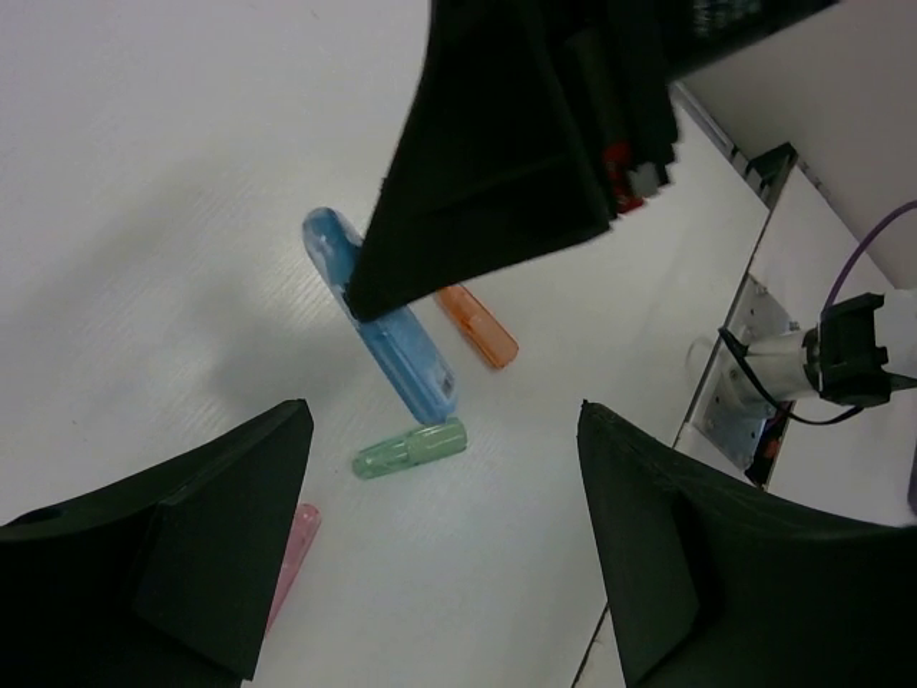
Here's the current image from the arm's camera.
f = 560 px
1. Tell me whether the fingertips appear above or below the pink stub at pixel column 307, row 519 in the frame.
In the frame, the fingertips are above the pink stub at pixel column 307, row 519.
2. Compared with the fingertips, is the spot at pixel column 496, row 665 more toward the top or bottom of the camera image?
The spot at pixel column 496, row 665 is closer to the bottom edge than the fingertips.
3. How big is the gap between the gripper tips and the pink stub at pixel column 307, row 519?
About 25.0 centimeters straight-line.
